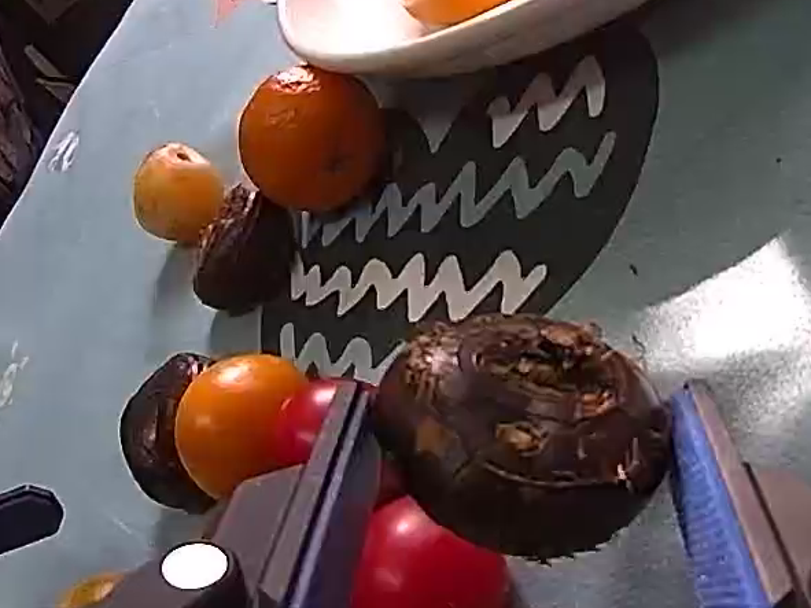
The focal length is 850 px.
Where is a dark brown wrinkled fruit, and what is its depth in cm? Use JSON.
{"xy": [522, 449], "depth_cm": 11.0}
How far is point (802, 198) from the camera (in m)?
0.158
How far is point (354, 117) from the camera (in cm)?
24.8
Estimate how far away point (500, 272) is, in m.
0.203
